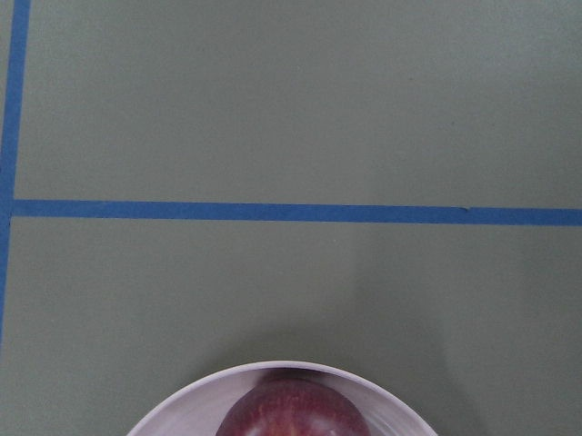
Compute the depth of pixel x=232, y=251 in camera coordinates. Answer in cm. 24.4 cm
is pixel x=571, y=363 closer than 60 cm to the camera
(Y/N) Y
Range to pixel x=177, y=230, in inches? 9.7 in
